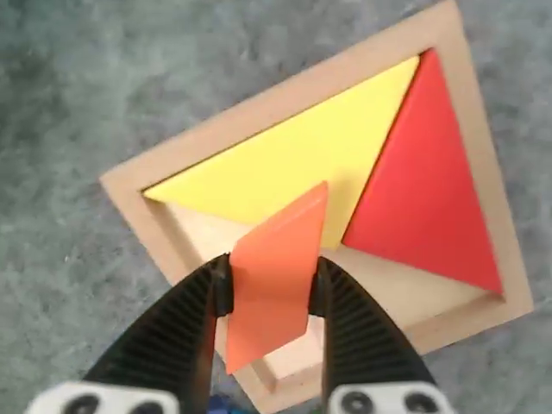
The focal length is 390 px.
Looking at this photo, what's the depth of the point at column 272, row 333? -> 13.2 cm
camera distance: the point at column 158, row 402 less than the point at column 310, row 141? Answer yes or no. -> Yes
20 cm: is the point at column 540, row 17 farther than that from the camera? Answer yes or no. -> No
